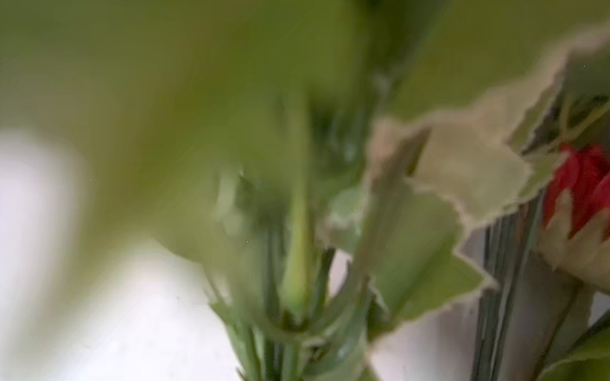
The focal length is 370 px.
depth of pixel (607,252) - 0.136 m
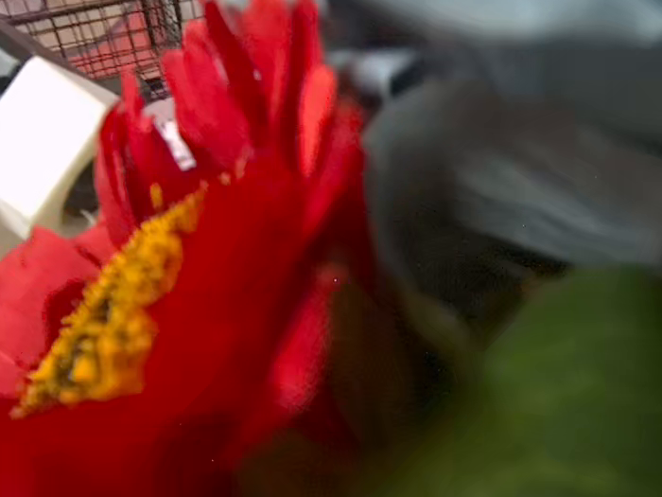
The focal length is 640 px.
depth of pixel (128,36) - 0.530 m
